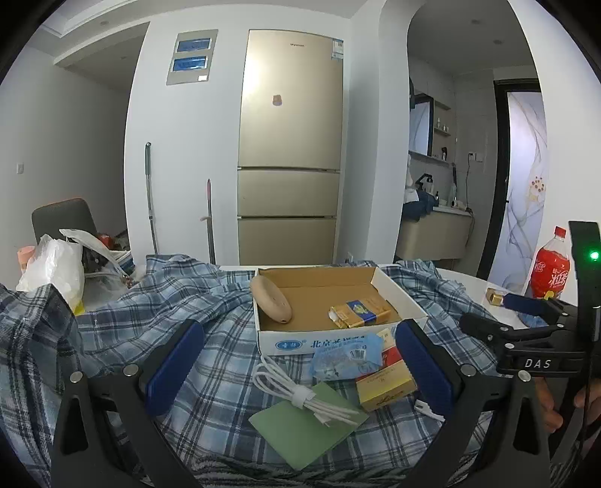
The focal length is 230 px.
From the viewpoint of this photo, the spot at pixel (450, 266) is 1978 millimeters away.
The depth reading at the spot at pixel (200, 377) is 216 millimeters.
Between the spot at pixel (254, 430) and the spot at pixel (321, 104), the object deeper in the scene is the spot at pixel (321, 104).
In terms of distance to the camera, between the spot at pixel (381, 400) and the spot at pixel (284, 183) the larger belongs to the spot at pixel (284, 183).
